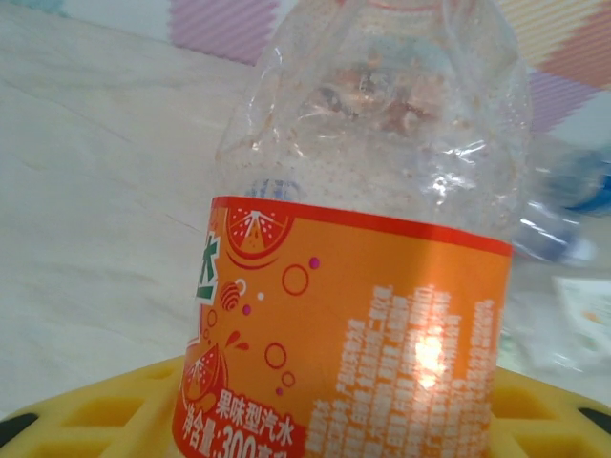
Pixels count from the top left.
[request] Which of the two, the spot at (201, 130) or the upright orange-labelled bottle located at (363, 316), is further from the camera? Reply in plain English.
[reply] Given the spot at (201, 130) and the upright orange-labelled bottle located at (363, 316), the farther one from the lens is the spot at (201, 130).
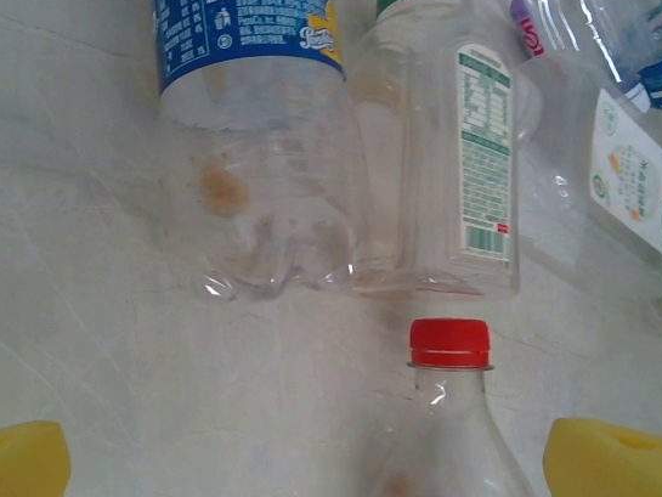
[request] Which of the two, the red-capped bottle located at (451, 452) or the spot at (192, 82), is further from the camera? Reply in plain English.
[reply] Given the red-capped bottle located at (451, 452) and the spot at (192, 82), the farther one from the lens is the red-capped bottle located at (451, 452).
